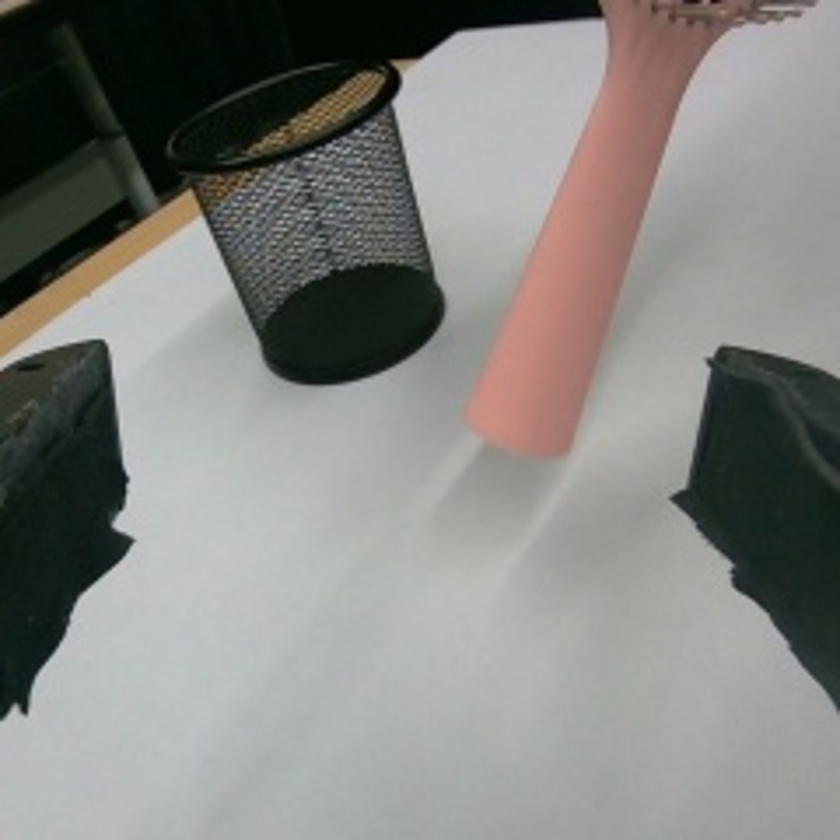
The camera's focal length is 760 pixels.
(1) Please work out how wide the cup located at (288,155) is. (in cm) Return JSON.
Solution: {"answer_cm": 8}
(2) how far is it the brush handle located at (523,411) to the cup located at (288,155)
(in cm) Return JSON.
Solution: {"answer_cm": 12}
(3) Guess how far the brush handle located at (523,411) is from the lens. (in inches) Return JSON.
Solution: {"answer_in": 8}
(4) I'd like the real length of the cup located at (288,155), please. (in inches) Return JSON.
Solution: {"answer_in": 5}
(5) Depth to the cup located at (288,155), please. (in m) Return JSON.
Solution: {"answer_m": 0.25}
